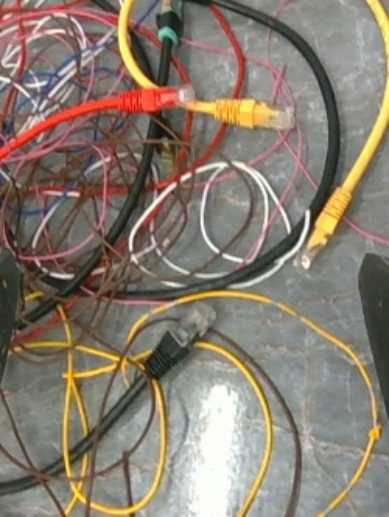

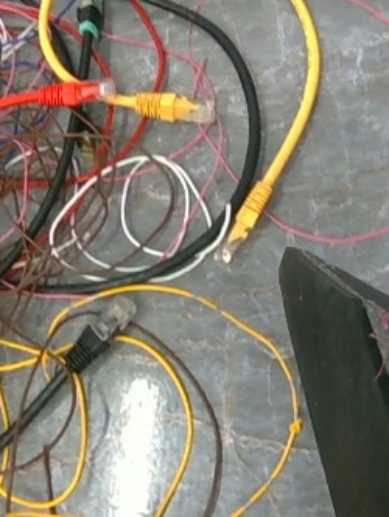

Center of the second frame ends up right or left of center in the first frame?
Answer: Right.
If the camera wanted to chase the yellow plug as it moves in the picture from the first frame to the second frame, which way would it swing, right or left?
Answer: Left.
